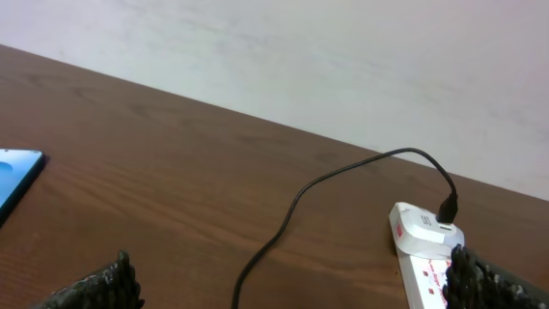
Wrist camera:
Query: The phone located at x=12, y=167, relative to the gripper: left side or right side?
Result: In this image, the phone located at x=12, y=167 sits on the gripper's left.
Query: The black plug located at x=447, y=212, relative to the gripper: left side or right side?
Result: In this image, the black plug located at x=447, y=212 sits on the gripper's right.
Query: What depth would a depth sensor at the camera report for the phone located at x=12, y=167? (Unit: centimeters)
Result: The distance from the camera to the phone located at x=12, y=167 is 33.0cm.
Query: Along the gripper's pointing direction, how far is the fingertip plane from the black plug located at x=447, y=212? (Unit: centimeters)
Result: The along-axis distance from the fingertips to the black plug located at x=447, y=212 works out to 21.8cm.
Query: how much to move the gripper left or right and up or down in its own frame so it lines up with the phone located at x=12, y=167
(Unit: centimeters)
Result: The in-plane displacement from the gripper axis to the phone located at x=12, y=167 amounts to 29.4cm to the left and 6.1cm down.
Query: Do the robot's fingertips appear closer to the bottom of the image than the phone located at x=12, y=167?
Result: Yes.
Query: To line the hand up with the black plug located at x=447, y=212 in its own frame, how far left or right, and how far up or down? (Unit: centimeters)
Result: To line the gripper up with the black plug located at x=447, y=212 in its own frame, it should move 17.2cm to the right and 10.8cm down.
